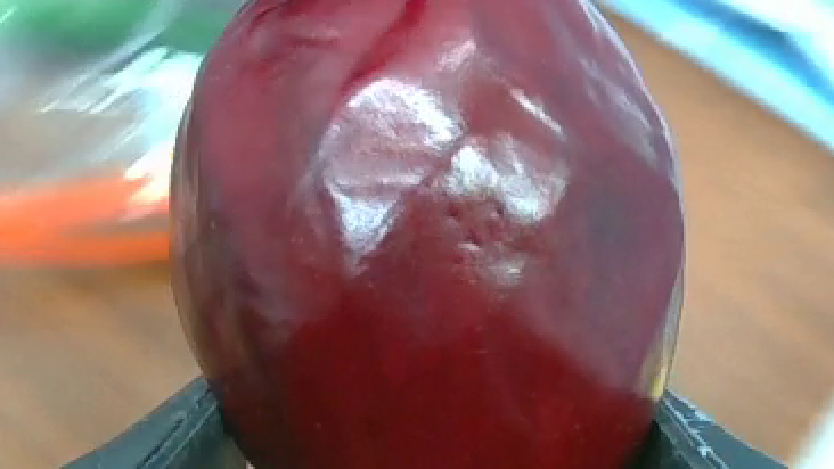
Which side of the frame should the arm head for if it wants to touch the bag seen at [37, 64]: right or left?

left

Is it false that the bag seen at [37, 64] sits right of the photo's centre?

yes

